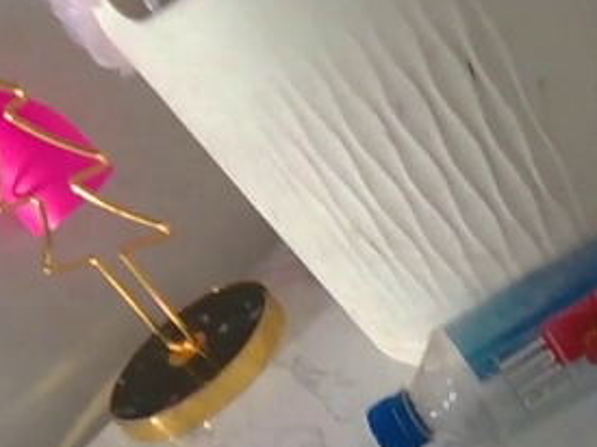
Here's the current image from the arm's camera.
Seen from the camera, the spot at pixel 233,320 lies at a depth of 65 cm.
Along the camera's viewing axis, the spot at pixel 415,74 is 37 cm out.
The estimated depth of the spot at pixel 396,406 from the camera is 41 cm.
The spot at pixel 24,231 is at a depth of 71 cm.
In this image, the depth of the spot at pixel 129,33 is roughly 41 cm.
